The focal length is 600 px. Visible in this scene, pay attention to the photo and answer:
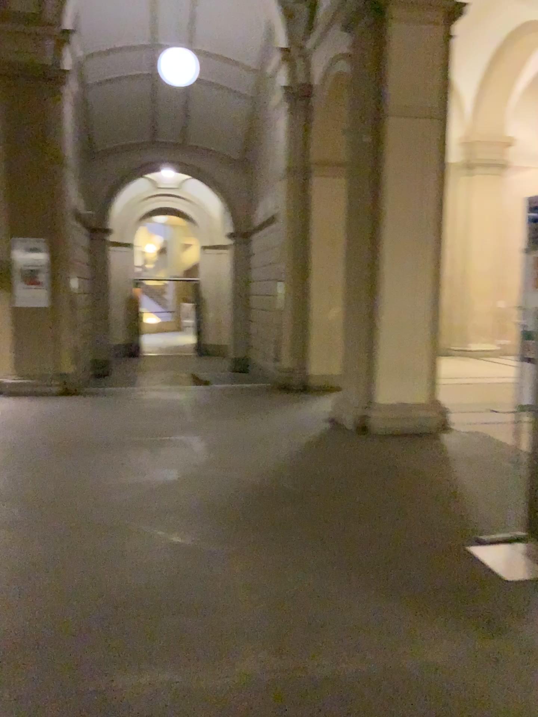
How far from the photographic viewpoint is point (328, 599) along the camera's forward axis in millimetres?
2742

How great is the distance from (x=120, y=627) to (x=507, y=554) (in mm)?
1925

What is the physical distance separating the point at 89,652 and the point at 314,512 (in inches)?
70.8

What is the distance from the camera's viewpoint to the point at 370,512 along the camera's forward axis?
3822 millimetres

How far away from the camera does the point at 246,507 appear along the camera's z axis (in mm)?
3904

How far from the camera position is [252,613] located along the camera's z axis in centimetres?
261

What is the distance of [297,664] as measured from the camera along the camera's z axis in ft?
7.45

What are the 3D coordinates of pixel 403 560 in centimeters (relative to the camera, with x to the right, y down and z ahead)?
(72, 111, 316)

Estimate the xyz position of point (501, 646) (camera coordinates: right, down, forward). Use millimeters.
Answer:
(938, 1190, 2400)

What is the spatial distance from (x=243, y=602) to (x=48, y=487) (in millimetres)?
2077

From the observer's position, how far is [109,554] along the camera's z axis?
3152 mm

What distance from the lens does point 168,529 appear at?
11.5 feet

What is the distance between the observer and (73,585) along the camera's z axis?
2826mm

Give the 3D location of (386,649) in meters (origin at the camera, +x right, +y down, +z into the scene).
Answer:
(0.47, 1.18, 2.37)

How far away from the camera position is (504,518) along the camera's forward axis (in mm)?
3766
